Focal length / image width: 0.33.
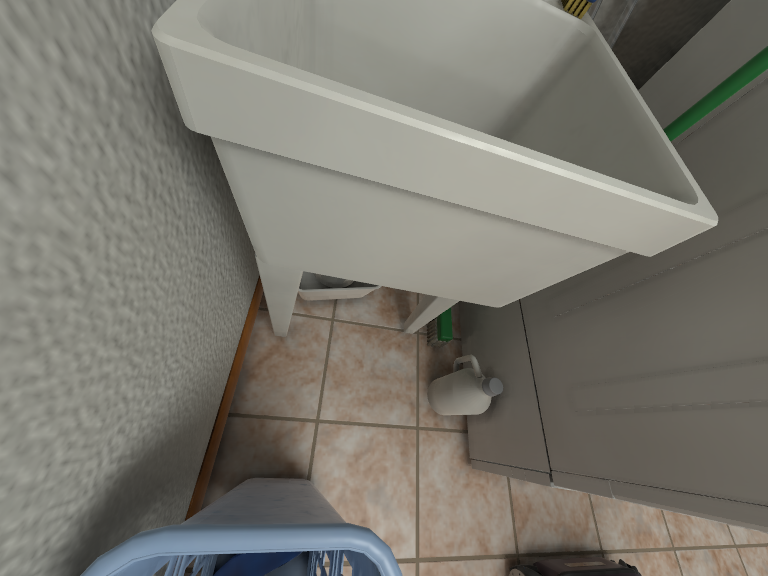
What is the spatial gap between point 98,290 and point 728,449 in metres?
0.794

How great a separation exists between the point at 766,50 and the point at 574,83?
230mm

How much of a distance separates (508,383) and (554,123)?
2.189ft

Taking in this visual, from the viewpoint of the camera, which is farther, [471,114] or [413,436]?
[413,436]

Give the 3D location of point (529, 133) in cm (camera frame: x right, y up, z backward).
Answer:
(31.7, 33.7, -60.8)

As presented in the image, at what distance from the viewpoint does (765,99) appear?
0.417 m

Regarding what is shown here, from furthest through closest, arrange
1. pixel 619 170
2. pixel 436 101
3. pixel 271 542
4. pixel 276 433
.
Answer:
1. pixel 276 433
2. pixel 436 101
3. pixel 619 170
4. pixel 271 542

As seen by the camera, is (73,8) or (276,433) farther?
(276,433)

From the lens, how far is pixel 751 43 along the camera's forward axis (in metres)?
0.444

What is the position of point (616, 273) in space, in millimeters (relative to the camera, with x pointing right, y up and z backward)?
(483, 30, -580)

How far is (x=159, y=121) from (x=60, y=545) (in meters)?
0.442

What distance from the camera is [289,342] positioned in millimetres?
951

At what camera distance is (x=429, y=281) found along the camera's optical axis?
1.621ft

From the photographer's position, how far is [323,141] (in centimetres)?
24.1

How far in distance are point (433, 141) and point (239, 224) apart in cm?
54.7

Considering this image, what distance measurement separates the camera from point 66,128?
20.5 cm

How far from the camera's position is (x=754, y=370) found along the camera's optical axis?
379 mm

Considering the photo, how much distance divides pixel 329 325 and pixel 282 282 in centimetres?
47.4

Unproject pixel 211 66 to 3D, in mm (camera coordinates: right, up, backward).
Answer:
(-121, 155, -195)

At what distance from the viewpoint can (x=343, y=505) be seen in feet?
2.626

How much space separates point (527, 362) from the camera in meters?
0.770

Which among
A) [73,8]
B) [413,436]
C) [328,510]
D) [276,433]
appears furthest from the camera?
[413,436]

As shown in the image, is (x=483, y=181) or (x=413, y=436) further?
(x=413, y=436)
